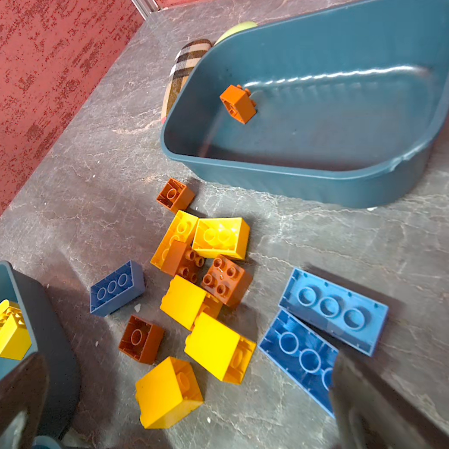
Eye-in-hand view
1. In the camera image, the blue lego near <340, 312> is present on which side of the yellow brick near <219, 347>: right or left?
Right.
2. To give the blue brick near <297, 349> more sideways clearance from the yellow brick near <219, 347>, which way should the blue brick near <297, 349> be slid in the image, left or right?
Right.
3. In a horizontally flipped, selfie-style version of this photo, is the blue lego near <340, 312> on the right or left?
Left.
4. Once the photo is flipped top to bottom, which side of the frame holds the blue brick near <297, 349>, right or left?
Right.
